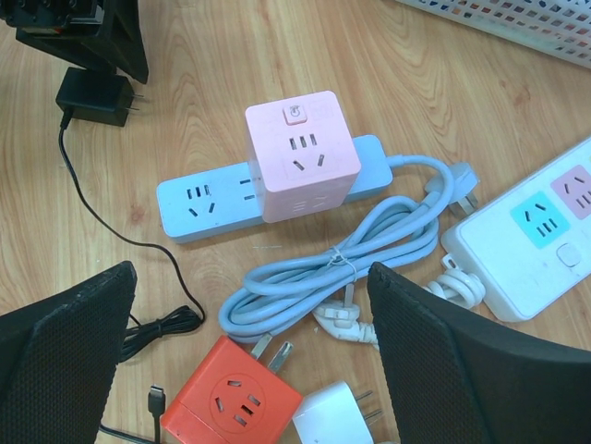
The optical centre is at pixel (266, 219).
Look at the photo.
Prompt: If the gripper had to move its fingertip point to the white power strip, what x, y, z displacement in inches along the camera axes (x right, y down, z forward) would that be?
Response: 8.4, -0.5, 5.4

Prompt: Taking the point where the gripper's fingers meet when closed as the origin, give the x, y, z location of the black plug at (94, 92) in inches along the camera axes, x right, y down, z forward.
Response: -5.2, -4.8, 6.6

